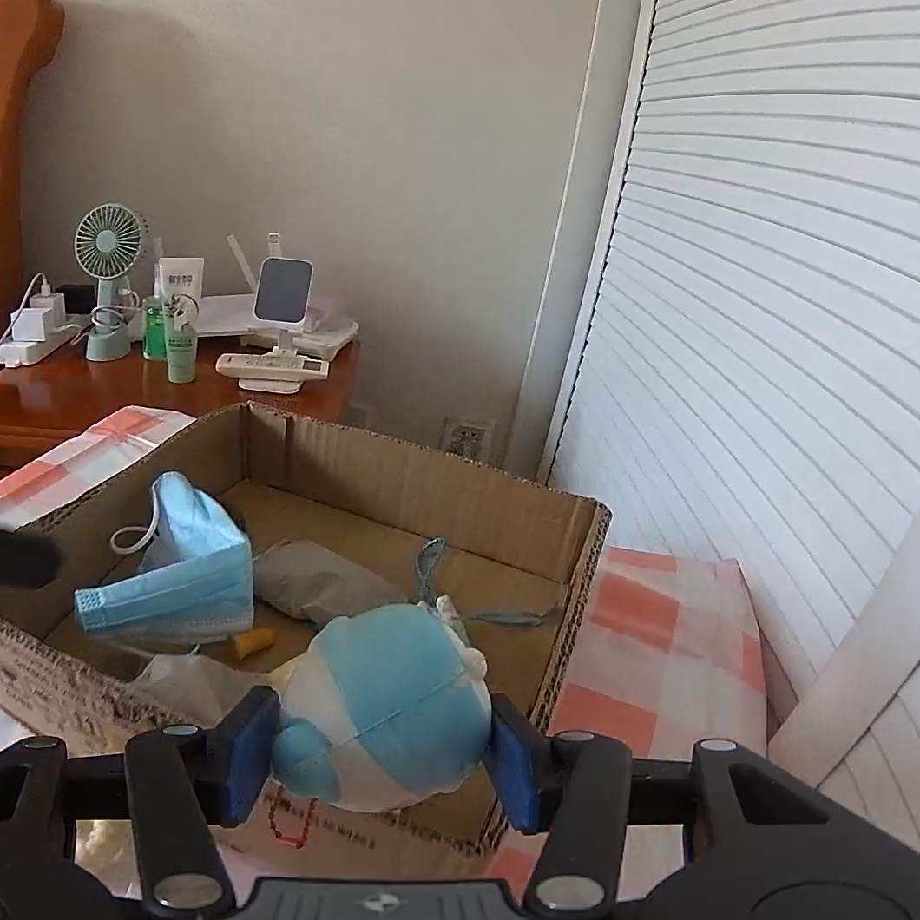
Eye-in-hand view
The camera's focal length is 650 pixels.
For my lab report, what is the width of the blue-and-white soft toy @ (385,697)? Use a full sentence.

The true width of the blue-and-white soft toy @ (385,697) is 1.6 inches.

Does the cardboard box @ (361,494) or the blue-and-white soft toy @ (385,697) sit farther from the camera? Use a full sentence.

Measured from the camera, the farther of the cardboard box @ (361,494) and the blue-and-white soft toy @ (385,697) is the cardboard box.

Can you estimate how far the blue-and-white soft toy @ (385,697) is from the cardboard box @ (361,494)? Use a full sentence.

In the real scene, the cardboard box @ (361,494) and the blue-and-white soft toy @ (385,697) are separated by 12.9 inches, point to point.

